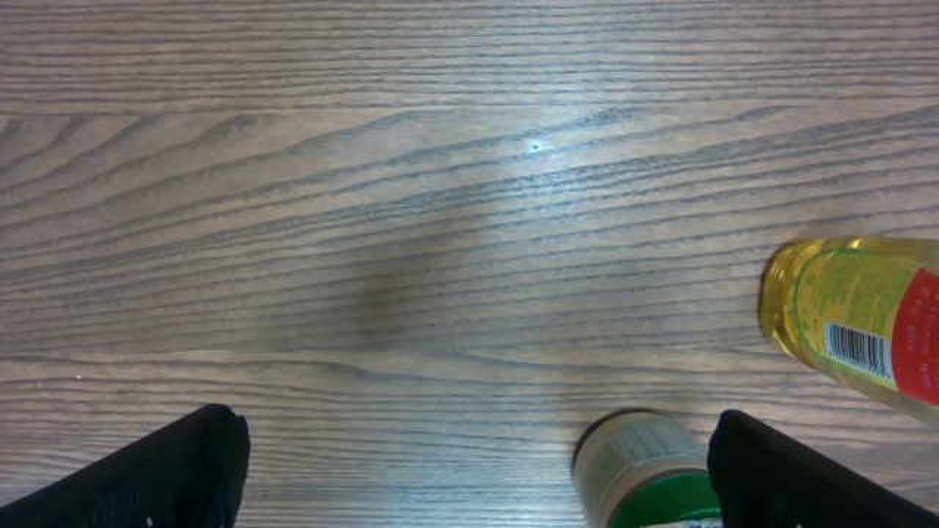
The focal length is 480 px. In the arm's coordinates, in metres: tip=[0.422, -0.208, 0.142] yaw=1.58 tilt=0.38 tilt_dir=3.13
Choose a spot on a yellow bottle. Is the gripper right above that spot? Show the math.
Yellow bottle: at (848, 302)
Spot straight below the gripper: (466, 309)
Gap right in the image ≈ 0.149 m
Gap up in the image ≈ 0.014 m
Image right, in the arm's axes = (cos(yaw), sin(yaw)) = (cos(1.58), sin(1.58)) = (-0.009, 1.000)
Image up, in the arm's axes = (-sin(yaw), cos(yaw)) = (-1.000, -0.009)
Move = gap right × image right + gap up × image up = 0.149 × (-0.009, 1.000) + 0.014 × (-1.000, -0.009) = (-0.015, 0.149) m
Target = tip + move = (0.422, -0.208) + (-0.015, 0.149) = (0.407, -0.059) m
Length of the move = √((-0.015)² + 0.149²) = 0.150 m
Lined up (within 0.02 m)? 0.150 ≥ 0.02, so no
